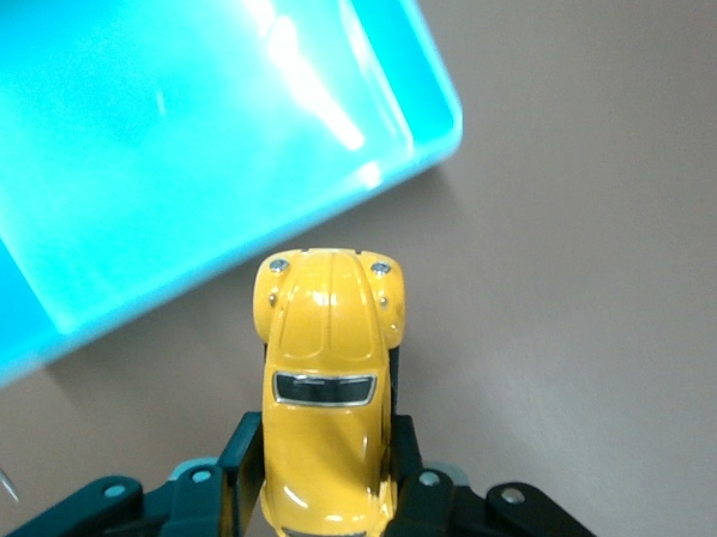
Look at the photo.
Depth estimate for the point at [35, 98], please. About 32.4 cm.
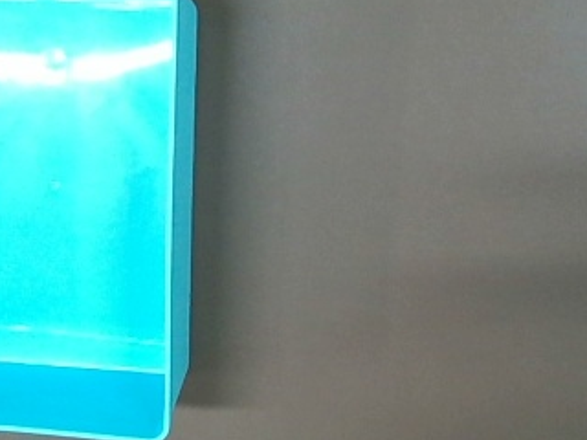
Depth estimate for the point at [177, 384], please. About 54.4 cm.
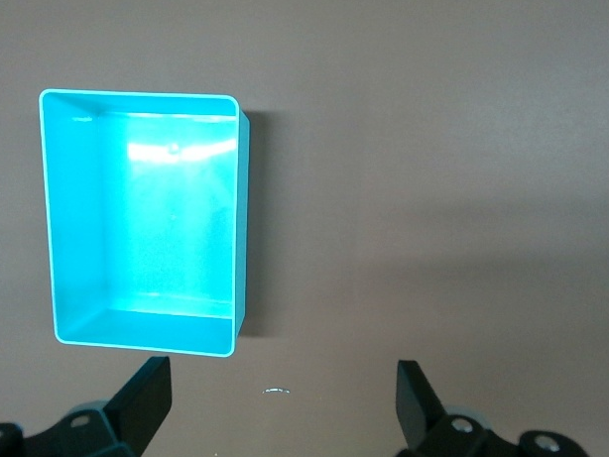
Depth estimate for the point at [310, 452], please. About 60.3 cm.
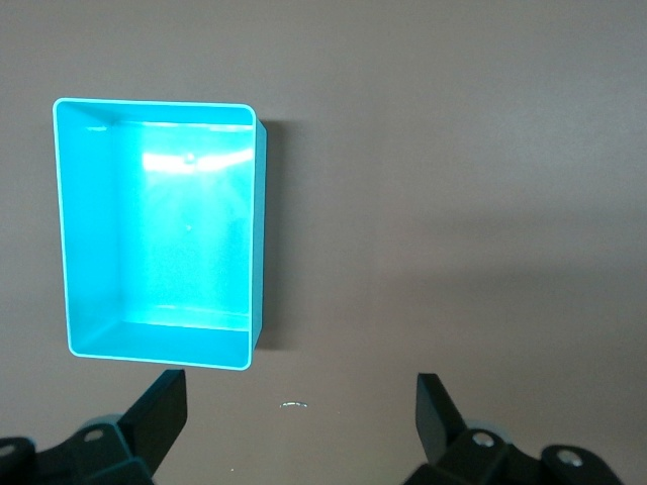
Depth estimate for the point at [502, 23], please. About 50.8 cm.
